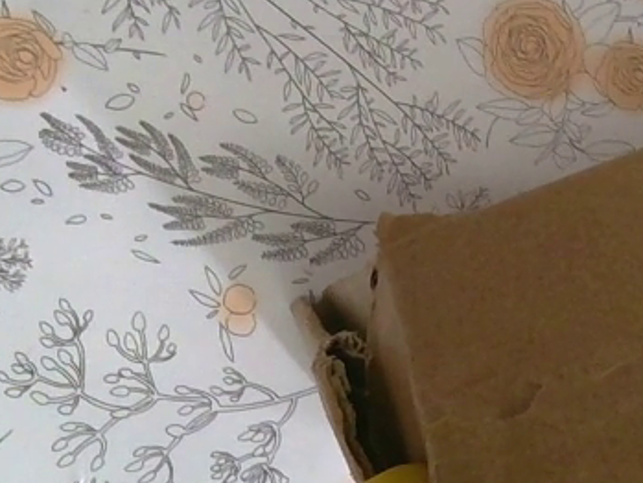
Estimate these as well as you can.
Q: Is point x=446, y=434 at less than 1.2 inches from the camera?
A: No
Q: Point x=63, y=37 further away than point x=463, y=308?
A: Yes
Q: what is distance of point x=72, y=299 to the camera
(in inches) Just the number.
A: 9.6
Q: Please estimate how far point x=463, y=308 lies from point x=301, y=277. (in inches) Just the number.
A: 6.5
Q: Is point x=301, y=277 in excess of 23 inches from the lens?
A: No
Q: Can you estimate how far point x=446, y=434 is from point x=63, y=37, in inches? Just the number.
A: 8.4
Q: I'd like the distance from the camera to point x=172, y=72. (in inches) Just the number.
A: 9.7
